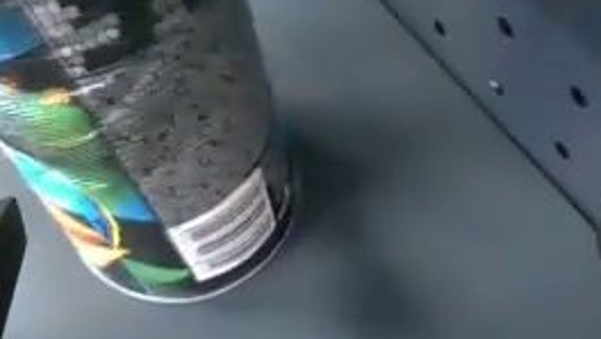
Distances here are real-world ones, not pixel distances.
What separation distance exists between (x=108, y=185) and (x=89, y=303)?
0.249 ft

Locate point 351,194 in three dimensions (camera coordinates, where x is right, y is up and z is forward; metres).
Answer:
(0.014, -0.008, 0.217)

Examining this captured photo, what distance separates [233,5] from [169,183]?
0.128ft

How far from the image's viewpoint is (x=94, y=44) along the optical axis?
0.12m

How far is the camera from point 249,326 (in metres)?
0.20

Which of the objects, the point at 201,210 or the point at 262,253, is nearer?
the point at 201,210

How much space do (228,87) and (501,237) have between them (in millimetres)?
99

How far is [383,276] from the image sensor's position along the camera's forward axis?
20.4 centimetres

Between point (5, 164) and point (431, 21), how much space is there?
141 millimetres

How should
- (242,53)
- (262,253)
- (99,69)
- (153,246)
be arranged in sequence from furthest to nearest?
(262,253), (153,246), (242,53), (99,69)

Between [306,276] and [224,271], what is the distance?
0.080 feet

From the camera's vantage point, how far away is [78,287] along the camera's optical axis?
0.21m

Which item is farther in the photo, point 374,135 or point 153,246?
point 374,135

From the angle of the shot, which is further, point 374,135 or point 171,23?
point 374,135

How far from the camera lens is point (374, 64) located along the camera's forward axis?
0.784 ft

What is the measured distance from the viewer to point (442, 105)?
0.23 m

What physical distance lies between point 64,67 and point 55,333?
114 millimetres

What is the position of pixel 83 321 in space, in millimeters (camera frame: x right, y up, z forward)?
(-62, -44, 206)

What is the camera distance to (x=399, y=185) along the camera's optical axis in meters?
0.22

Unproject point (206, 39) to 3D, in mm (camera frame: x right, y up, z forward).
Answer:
(-17, 22, 130)

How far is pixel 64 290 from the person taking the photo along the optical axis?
0.21 meters

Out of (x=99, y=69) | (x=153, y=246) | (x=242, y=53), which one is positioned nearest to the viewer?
(x=99, y=69)

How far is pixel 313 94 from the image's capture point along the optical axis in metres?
0.24
